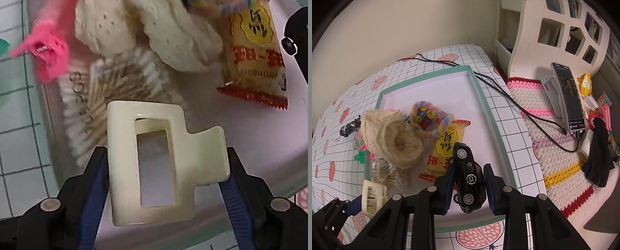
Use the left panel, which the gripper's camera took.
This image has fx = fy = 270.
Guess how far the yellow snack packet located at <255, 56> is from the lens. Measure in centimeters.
16.4 centimeters
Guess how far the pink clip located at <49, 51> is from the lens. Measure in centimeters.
15.1 centimeters
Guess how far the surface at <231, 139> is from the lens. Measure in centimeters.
17.5 centimeters
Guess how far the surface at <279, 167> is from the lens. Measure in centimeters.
17.2 centimeters
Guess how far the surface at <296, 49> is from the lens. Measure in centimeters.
15.3 centimeters
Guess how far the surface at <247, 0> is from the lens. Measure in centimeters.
16.2 centimeters
